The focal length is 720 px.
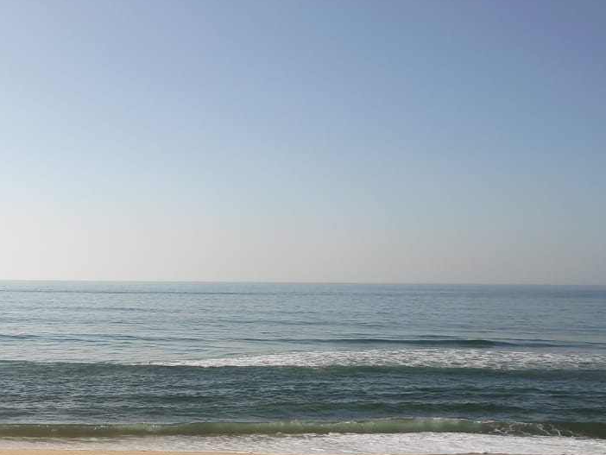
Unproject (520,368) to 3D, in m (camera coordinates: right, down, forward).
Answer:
(11.50, 7.73, 39.58)

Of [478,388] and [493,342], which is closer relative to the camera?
[478,388]

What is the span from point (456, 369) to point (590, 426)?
12356 mm

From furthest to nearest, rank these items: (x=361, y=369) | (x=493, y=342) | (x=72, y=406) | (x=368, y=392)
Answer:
(x=493, y=342) > (x=361, y=369) > (x=368, y=392) > (x=72, y=406)

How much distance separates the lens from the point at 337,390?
104 feet

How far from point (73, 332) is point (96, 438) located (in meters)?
33.5

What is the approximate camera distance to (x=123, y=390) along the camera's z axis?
98.1ft

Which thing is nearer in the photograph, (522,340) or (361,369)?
(361,369)

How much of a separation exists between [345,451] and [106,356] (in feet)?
77.9

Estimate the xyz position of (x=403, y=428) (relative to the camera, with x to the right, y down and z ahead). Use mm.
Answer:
(3394, 6967, 24606)

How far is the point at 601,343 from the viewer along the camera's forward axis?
55.2m

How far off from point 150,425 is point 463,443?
33.6 ft

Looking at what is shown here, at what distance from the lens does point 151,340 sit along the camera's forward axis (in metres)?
50.8

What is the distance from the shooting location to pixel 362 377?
35.3 meters

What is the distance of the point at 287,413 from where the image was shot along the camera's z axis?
89.1 feet

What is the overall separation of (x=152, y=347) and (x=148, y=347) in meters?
0.29

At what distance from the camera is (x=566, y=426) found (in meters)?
25.8

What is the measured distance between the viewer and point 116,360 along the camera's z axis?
128ft

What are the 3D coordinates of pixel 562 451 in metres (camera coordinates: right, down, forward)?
(7.71, 6.83, 22.03)

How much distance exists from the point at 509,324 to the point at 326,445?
174 feet

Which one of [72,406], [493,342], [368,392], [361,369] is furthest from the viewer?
[493,342]

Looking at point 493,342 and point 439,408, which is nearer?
point 439,408

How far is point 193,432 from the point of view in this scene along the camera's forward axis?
2313 cm
